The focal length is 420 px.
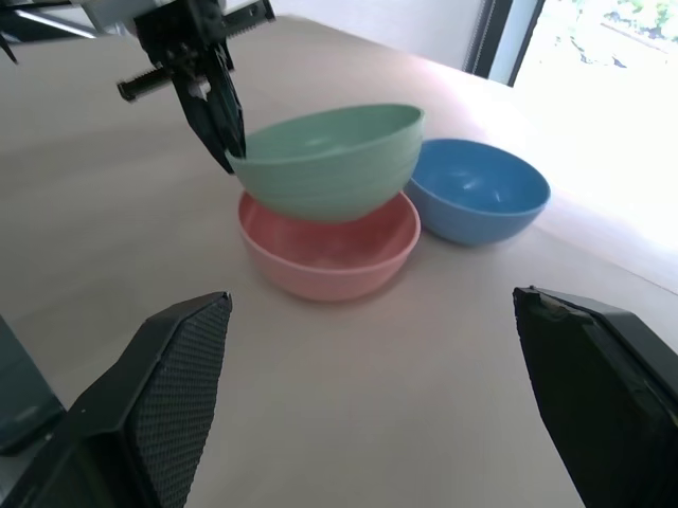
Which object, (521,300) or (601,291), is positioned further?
(601,291)

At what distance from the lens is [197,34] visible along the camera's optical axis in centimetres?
24.6

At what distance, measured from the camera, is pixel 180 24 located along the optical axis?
0.24m

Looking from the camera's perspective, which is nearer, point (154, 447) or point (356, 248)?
point (154, 447)

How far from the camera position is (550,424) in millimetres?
82

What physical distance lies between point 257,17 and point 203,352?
249 millimetres

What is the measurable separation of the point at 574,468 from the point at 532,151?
0.52 m

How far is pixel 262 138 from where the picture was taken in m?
0.32

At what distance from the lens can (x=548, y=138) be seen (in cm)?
55.8

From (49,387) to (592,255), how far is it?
42.0cm

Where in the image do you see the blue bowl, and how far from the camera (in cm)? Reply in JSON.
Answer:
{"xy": [479, 191], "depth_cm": 39.9}

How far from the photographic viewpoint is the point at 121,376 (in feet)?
0.21

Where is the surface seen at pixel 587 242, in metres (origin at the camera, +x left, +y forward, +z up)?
(-0.232, 0.380, 0.010)

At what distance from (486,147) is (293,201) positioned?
0.750 ft

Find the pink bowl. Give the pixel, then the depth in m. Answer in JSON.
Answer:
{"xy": [323, 254], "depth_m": 0.324}

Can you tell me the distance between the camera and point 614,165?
0.52 metres

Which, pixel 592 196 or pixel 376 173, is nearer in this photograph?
pixel 376 173

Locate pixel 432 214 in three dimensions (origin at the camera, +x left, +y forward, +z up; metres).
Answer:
(-0.079, 0.334, 0.031)

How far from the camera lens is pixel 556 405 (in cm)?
8.0
